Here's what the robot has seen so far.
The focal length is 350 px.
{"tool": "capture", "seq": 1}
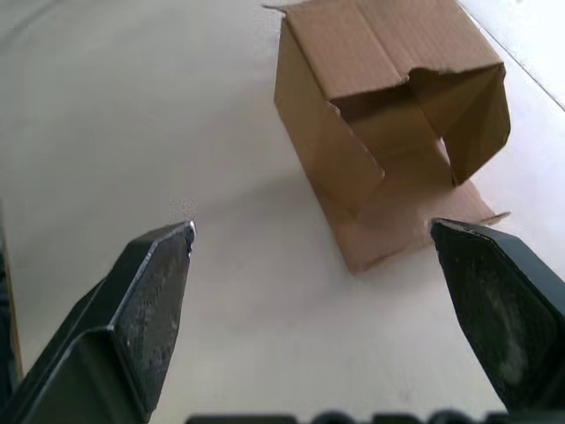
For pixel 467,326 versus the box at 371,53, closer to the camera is pixel 467,326.
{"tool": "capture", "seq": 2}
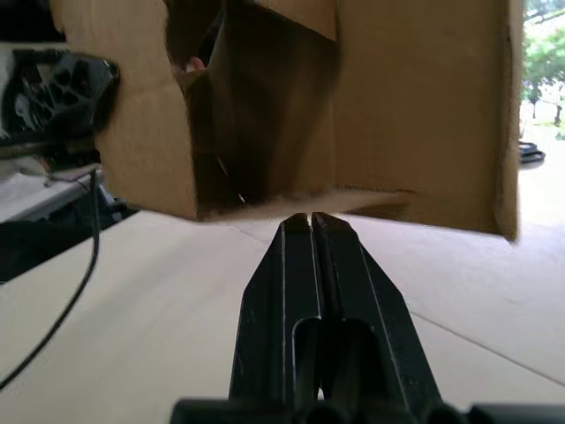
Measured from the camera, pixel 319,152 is 0.128 metres away.
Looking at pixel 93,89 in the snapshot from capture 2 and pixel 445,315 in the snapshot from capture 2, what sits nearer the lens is pixel 93,89 in the snapshot from capture 2.
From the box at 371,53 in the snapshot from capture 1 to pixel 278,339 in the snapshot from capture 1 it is 0.146 metres.
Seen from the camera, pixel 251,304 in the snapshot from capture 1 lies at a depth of 0.165 metres.
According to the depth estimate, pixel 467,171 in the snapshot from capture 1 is 0.195 metres from the camera.
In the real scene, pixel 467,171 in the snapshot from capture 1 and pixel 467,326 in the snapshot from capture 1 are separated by 0.137 metres, point to point.
